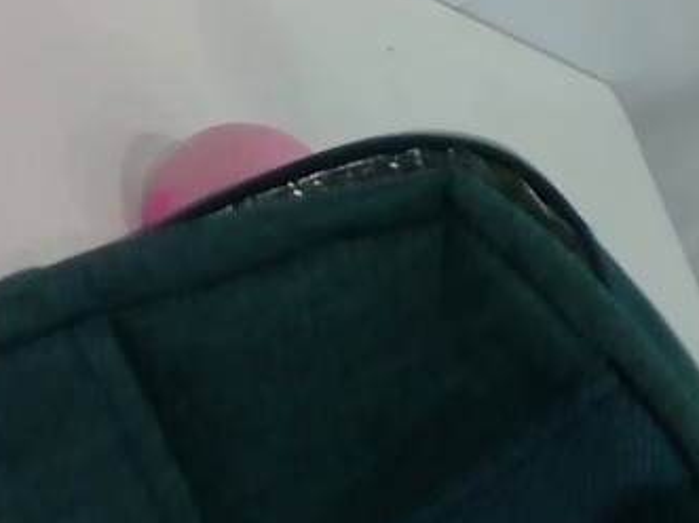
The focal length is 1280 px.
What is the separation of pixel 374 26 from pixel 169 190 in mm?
243

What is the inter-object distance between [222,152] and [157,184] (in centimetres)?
2.5

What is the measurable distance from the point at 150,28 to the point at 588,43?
0.405 m

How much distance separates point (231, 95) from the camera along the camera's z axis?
0.498 meters

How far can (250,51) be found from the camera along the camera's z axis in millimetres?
522

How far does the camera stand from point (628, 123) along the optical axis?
89.3 centimetres

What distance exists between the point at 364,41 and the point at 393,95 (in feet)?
0.096

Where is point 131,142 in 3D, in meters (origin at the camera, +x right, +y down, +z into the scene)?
(-0.072, -0.040, 0.438)

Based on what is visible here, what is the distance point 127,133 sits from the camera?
43.8cm

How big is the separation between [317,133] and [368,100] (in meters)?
0.057

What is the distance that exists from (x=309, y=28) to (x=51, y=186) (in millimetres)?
202

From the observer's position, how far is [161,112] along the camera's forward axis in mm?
458

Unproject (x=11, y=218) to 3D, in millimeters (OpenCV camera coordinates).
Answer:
(-96, -12, 378)

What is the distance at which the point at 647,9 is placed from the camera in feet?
2.576

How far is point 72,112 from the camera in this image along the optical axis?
0.420 m

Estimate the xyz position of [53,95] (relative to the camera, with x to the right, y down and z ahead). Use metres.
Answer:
(-0.092, -0.052, 0.416)

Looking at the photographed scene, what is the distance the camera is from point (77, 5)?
0.445m

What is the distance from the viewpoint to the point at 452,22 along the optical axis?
27.50 inches
